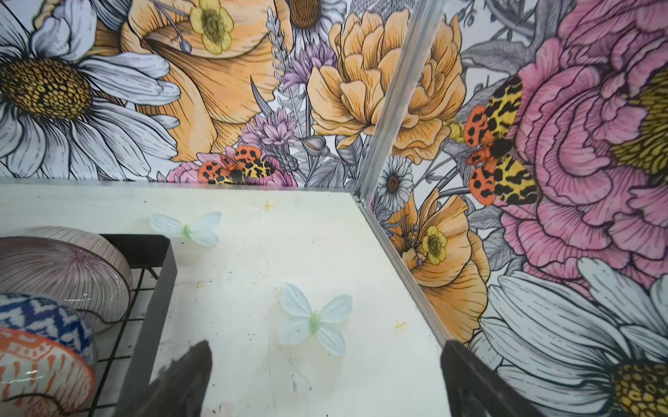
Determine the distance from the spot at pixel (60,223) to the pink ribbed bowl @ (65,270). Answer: 145 millimeters
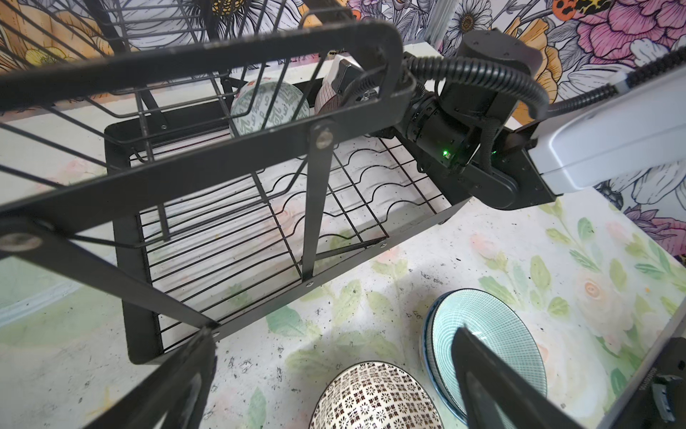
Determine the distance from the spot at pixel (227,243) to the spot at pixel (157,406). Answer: 272 millimeters
